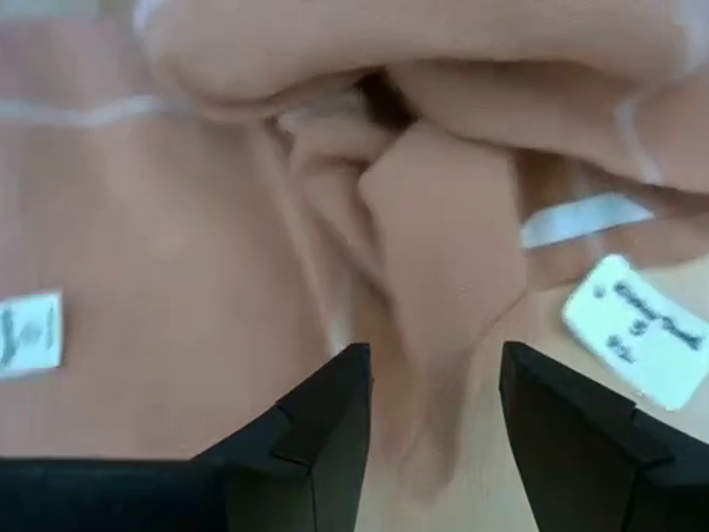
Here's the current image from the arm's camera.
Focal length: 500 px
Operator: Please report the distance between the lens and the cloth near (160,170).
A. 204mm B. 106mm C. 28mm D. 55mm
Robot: A
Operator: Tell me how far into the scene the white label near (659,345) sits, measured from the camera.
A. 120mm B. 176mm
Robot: B
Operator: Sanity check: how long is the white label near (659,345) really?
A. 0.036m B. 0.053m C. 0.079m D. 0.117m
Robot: B
